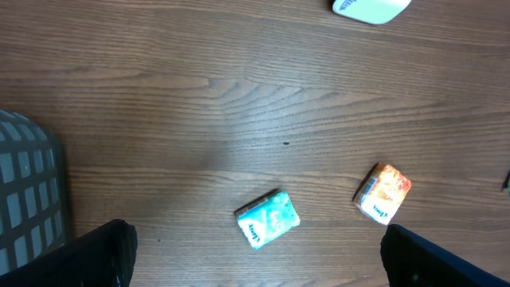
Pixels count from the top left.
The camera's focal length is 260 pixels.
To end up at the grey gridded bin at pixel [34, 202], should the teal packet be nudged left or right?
Left
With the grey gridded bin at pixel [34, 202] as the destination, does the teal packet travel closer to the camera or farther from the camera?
Closer
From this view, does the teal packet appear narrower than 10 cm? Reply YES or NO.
YES
